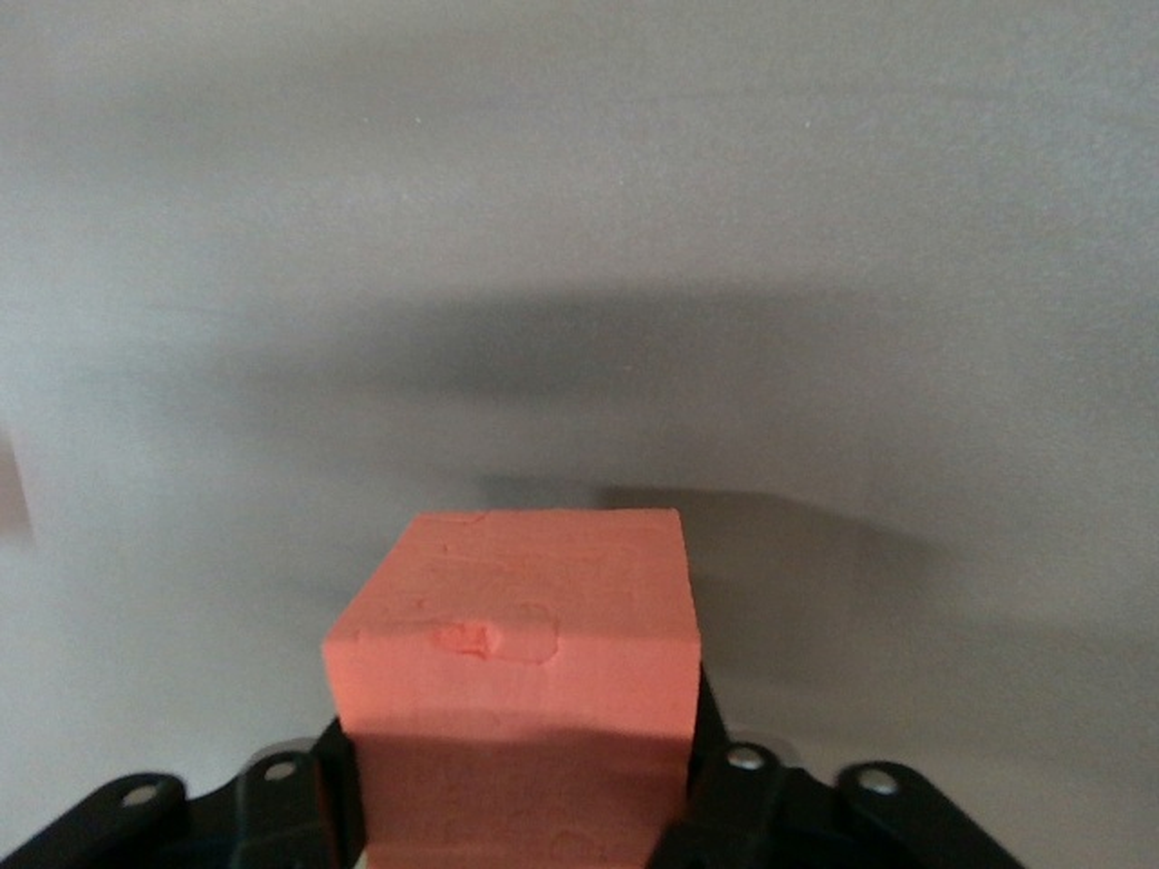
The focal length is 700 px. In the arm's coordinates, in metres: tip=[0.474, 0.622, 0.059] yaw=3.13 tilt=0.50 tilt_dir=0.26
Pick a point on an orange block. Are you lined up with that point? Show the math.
Orange block: pixel (513, 665)
Spot straight below the gripper: (537, 692)
Gap right in the picture ≈ 0.019 m (measured parallel to the ground, though from here the point appears left of the landing spot)
Gap up in the picture ≈ 0.033 m
Picture right, in the arm's axes = (cos(yaw), sin(yaw)) = (cos(3.13), sin(3.13)) = (-1.000, 0.012)
Picture up, in the arm's axes = (-sin(yaw), cos(yaw)) = (-0.012, -1.000)
Move = gap right · picture right + gap up · picture up = 0.019 · (-1.000, 0.012) + 0.033 · (-0.012, -1.000) = (-0.019, -0.033) m
Goal = tip + move = (0.474, 0.622) + (-0.019, -0.033) = (0.455, 0.589) m
Distance to move = √((-0.019)² + (-0.033)²) = 0.038 m
Lined up (within 0.02 m)? 0.038 ≥ 0.02, so no
